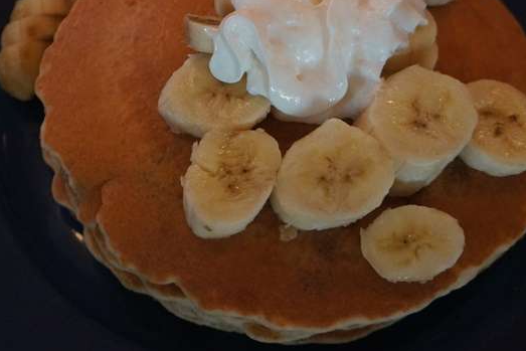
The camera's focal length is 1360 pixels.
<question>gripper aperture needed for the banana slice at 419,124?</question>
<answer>Approximately 4.0 cm</answer>
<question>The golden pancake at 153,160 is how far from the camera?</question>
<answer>Approximately 50.2 cm</answer>
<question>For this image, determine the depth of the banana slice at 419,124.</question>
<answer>Approximately 48.9 cm</answer>
